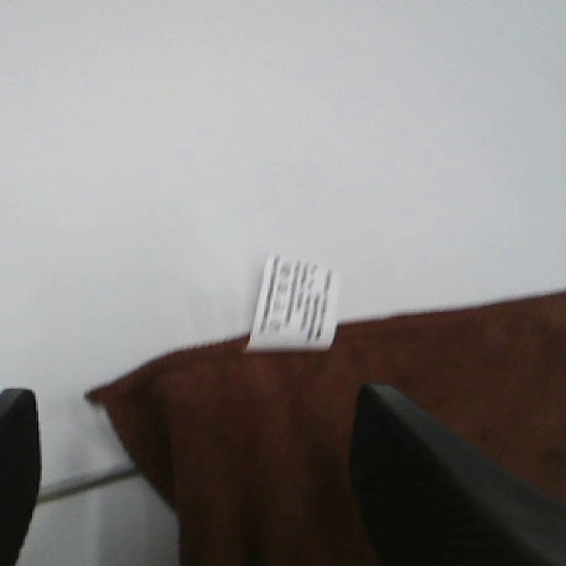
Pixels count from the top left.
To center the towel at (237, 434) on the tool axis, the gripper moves 0.014 m right and 0.041 m down.
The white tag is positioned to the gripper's right.
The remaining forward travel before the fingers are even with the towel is 0.056 m.
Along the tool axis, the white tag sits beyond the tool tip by 0.083 m.
